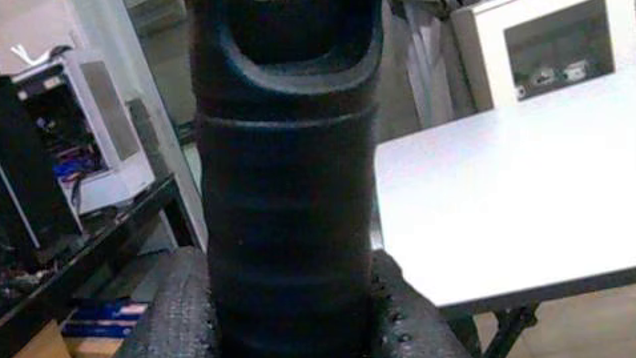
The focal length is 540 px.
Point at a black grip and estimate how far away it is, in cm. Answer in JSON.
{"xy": [286, 67], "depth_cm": 6.5}
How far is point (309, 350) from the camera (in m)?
0.075
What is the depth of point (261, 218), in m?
0.068
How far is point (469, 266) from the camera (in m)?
0.523
